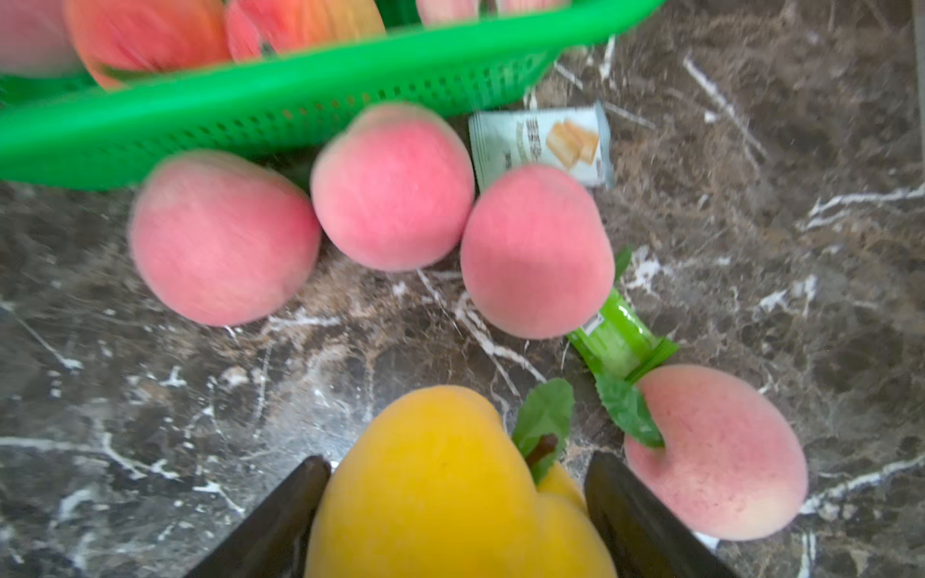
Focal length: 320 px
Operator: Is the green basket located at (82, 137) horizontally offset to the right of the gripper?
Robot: no
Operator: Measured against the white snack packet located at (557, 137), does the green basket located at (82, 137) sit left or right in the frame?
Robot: left
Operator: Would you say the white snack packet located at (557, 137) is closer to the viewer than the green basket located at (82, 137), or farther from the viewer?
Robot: farther
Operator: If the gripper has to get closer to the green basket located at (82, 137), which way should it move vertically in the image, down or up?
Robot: up
